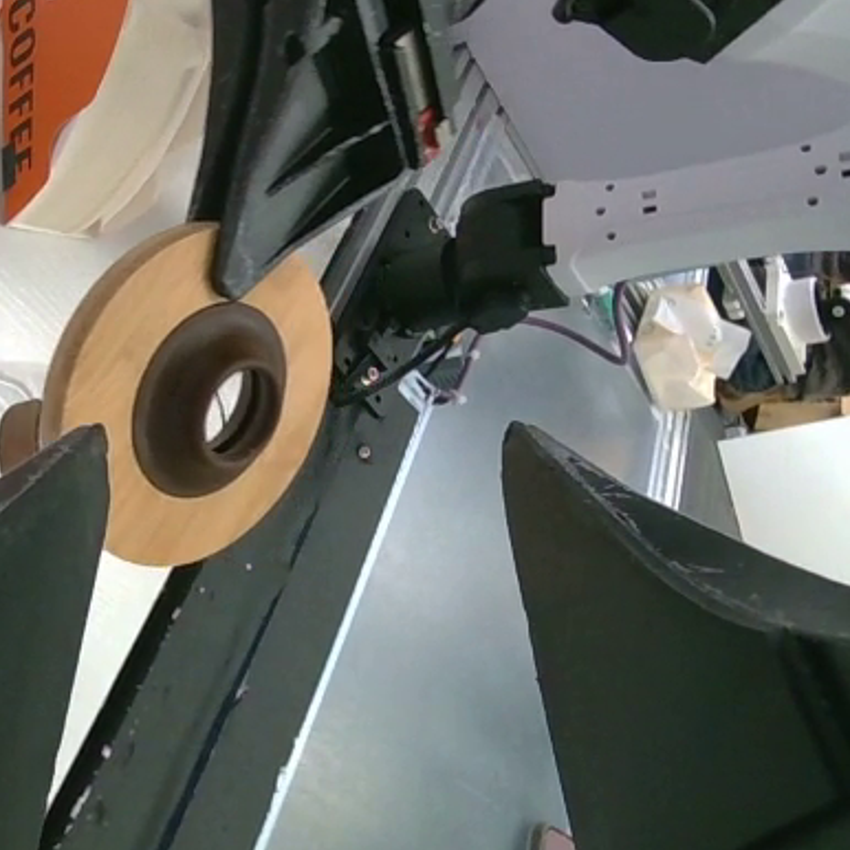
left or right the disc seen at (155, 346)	left
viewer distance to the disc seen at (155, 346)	27 cm
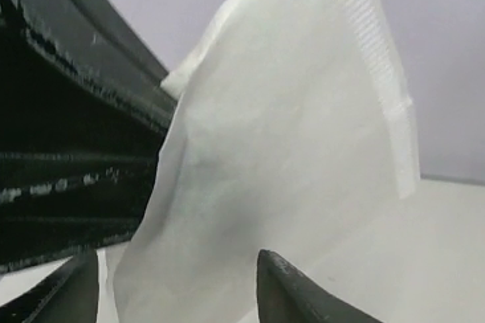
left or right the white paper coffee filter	right
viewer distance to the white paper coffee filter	13 cm
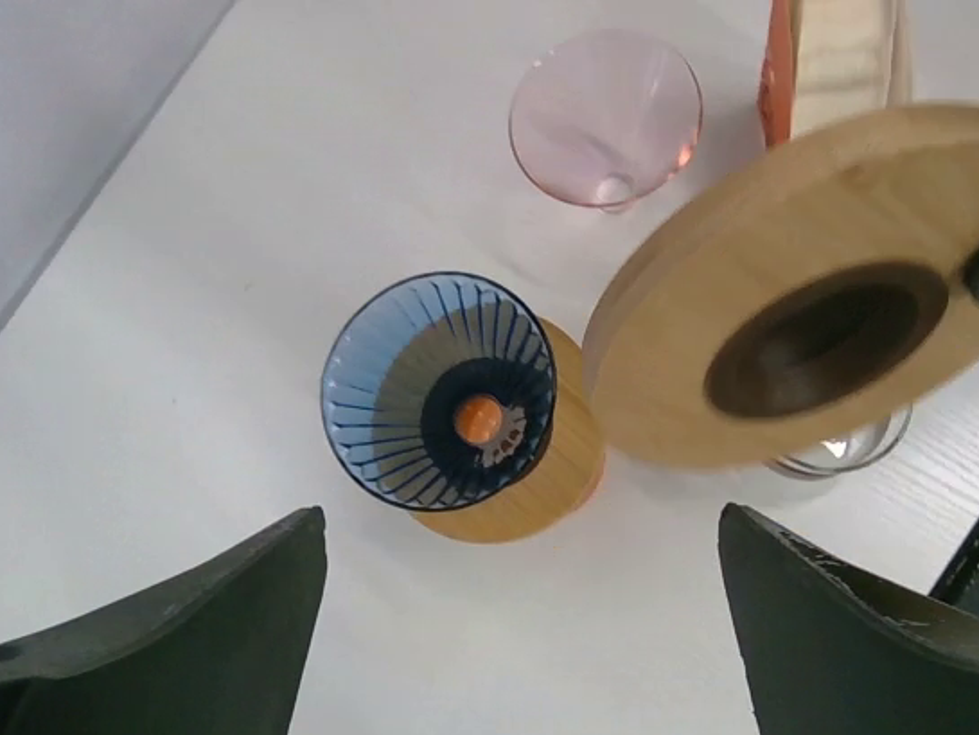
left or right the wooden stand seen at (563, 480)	right
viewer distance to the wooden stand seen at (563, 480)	34 cm
